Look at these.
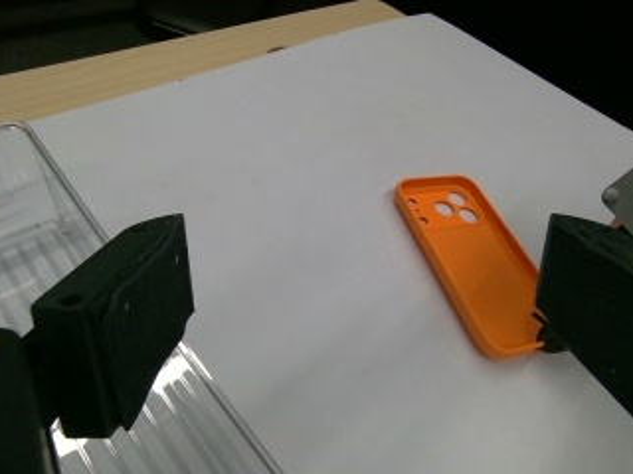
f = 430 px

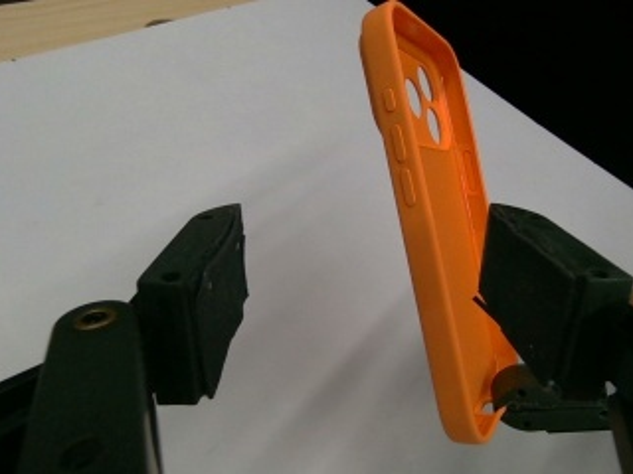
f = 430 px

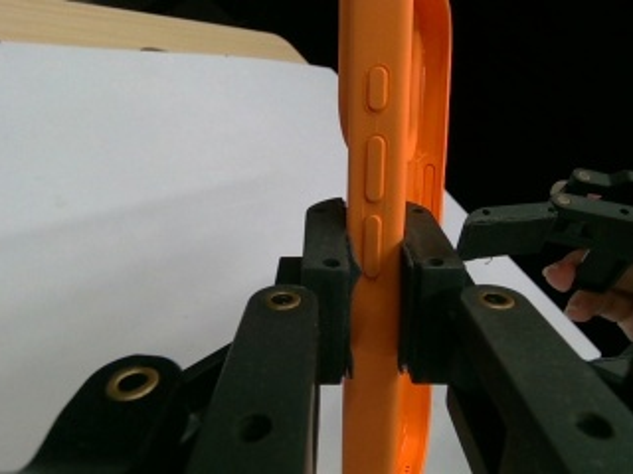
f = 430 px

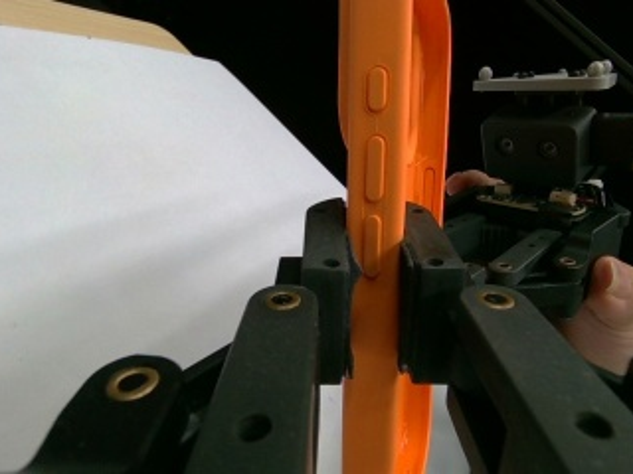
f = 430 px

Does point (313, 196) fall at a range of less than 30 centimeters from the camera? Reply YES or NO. NO
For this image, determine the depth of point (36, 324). Point (36, 324) sits about 21.0 centimeters away.
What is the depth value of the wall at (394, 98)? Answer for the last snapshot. Maybe 8.5 centimeters.
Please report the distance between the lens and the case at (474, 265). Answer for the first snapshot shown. 30.9 centimeters.
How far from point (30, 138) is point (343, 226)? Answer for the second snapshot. About 21.2 centimeters apart.
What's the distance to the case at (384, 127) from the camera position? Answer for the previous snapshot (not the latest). Maybe 8.6 centimeters.
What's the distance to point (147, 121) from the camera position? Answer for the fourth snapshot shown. About 37.7 centimeters from the camera.
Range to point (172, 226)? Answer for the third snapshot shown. About 28.2 centimeters from the camera.
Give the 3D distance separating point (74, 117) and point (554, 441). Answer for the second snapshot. roughly 38.0 centimeters
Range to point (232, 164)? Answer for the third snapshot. That's 35.3 centimeters.
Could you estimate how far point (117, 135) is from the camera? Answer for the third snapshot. It's about 30.7 centimeters away.
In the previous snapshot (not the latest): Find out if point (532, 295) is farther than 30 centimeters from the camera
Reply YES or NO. YES
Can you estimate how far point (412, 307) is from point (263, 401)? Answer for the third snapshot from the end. I'd say 11.6 centimeters.
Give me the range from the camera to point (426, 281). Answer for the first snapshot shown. Close to 29.5 centimeters.
